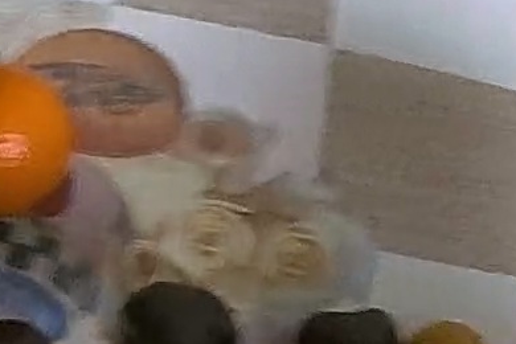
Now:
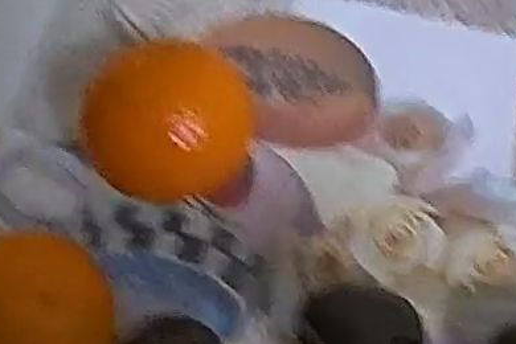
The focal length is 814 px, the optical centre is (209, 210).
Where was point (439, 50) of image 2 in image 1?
[247, 58]
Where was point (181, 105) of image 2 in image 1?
[4, 124]
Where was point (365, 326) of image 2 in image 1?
[181, 320]
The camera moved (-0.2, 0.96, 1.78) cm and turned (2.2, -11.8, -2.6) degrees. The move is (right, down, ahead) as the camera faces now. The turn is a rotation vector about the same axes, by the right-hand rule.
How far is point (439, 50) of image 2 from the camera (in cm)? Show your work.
Same point in image 1: (247, 58)
Lens distortion: too large to triangulate
Estimated depth: about 21.4 cm
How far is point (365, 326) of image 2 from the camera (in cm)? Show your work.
Same point in image 1: (181, 320)
Lens distortion: small
Corrected for the turn = (181, 320) rotated by (-2.2, 11.8, 2.6) degrees = (345, 356)
Shift in y = 356 - 326 = 30 px
Pixels from centre = 356 - 210 = 146 px
Depth = (focal length * move down - pixels from centre * move ahead) / shift = (814 * 0.96 - 146 * 1.78) / 30 = (781.44 - 259.88) / 30 = 521.56 / 30 = 17.4 cm
